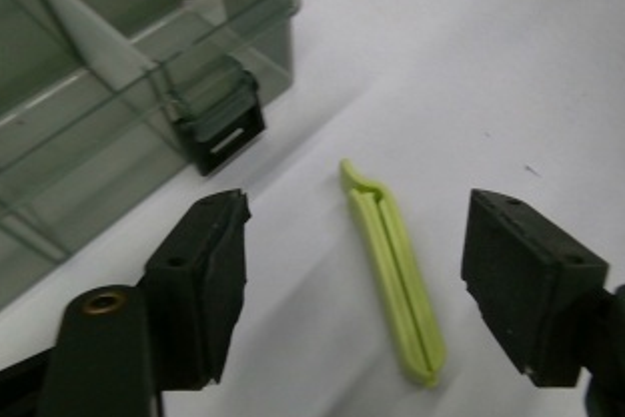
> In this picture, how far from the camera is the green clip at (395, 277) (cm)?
Around 11.5 cm.
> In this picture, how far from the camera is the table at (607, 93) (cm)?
Around 16.0 cm.
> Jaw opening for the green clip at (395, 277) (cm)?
Around 1.1 cm across.
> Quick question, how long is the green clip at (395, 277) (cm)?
That's around 5.8 cm.
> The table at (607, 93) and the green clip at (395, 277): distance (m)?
roughly 0.115 m
